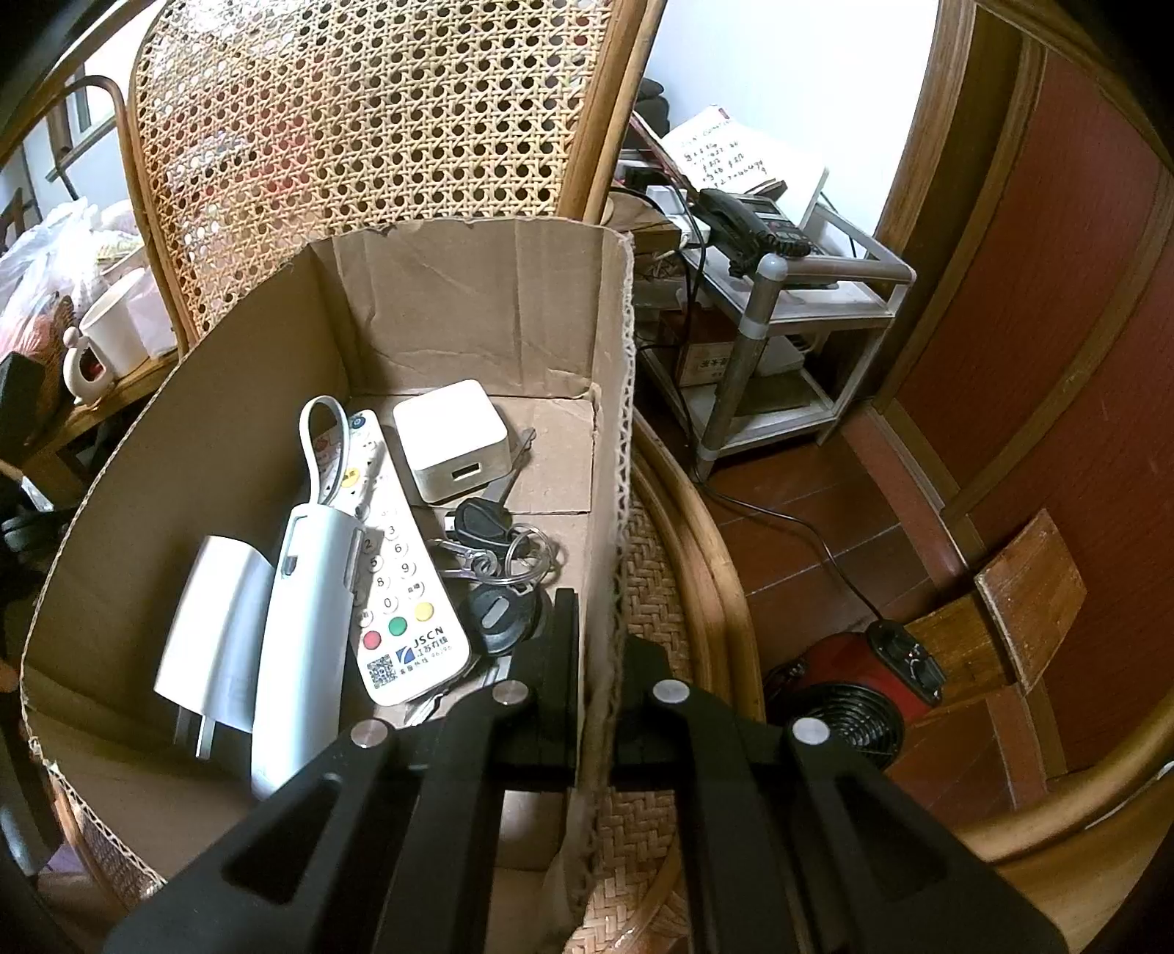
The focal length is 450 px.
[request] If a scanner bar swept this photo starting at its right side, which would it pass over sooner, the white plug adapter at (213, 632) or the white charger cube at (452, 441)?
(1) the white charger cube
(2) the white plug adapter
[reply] (1) the white charger cube
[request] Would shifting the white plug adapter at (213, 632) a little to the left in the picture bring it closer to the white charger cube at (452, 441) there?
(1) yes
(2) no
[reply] (2) no
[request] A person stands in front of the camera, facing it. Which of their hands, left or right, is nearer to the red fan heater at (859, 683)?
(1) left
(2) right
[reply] (1) left
